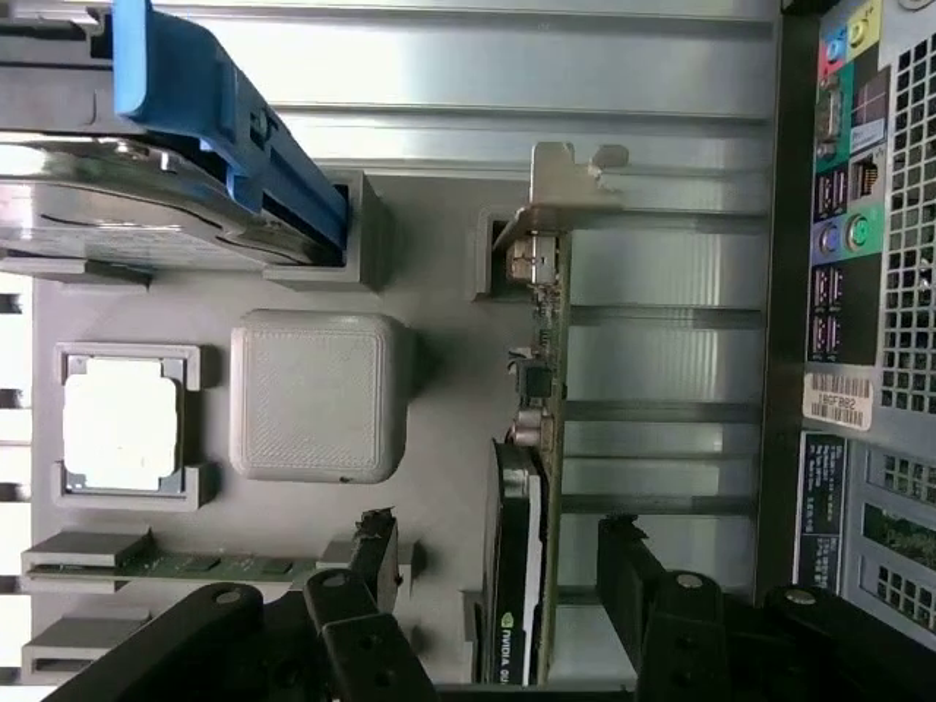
Depth-wise, the gpu at column 524, row 497 or the grey square block at column 315, row 395: which comes first? Tell me briefly. Answer: The grey square block is closer to the camera.
Checking: how far is the grey parts tray at column 438, row 439 from my camera right now, in metres? Tell me briefly. Answer: Close to 0.237 meters.
Which sits in front relative to the camera, the blue caddy at column 206, row 133 or the green memory stick at column 206, row 562? Tell me briefly. Answer: The blue caddy, by the look of it.
What's the straight distance from the gpu at column 524, row 497 over to the green memory stick at column 206, row 562, in metres? Tell me briefly. Answer: The distance is about 0.141 meters.
How far off is the processor at column 122, row 424 from whoever took this picture, in metres? Tell me briefly. Answer: That's 0.218 meters.
The processor at column 122, row 424 is how far from the blue caddy at column 206, row 133, in metres? Tell me briefly. Answer: Around 0.172 meters.
